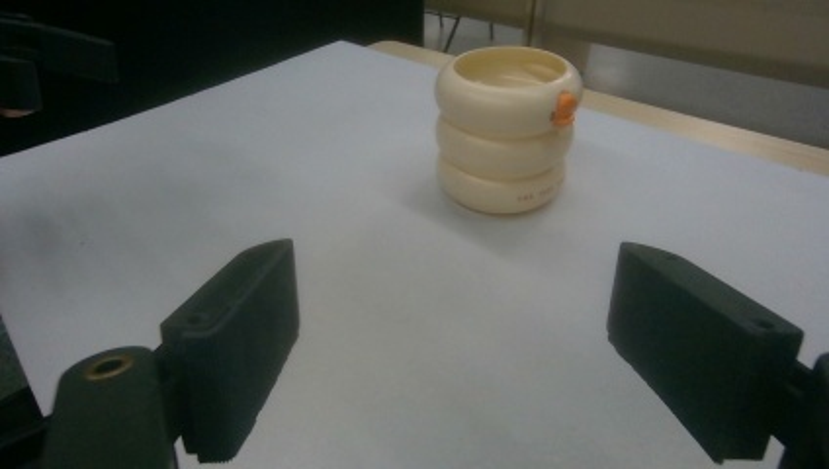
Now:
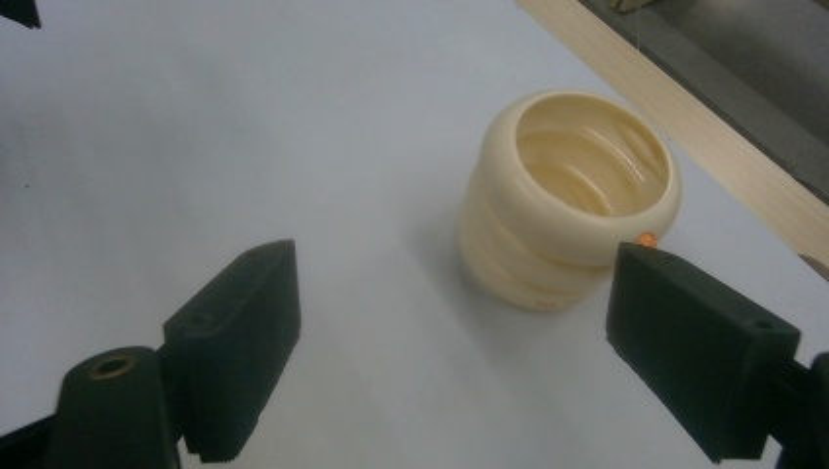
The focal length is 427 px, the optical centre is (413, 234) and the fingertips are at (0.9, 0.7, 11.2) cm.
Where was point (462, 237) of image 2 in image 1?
[443, 178]
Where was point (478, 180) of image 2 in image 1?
[440, 123]
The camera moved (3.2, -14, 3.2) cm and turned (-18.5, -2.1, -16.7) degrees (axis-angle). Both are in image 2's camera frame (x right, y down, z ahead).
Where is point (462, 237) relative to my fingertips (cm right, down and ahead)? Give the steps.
Same point in image 1: (443, 178)
Lens distortion: small
Corrected for the turn = (443, 178) rotated by (18.5, 2.1, 16.7) degrees = (500, 43)
Shift in y = 43 - 237 = -194 px
Pixels from centre = 43 - 234 = -191 px
Depth = (focal length * move down - pixels from centre * move ahead) / shift = (427 * (-14) - (-191) * 3.2) / (-194) = (-5978 - (-611.2)) / (-194) = -5366.8 / (-194) = 27.7 cm
Right of the camera = (x - centre x) * depth / focal length = (462 - 413) * 27.7 / 427 = 3.2 cm
Down from the camera = (y - centre y) * depth / focal length = (237 - 234) * 27.7 / 427 = 0.2 cm
Offset = (right, down, depth) - fingertips = (3.2, 0.2, 27.7) - (0.9, 0.7, 11.2) = (2.3, -0.5, 16.5) cm
Would the fingertips close on that exact spot? no
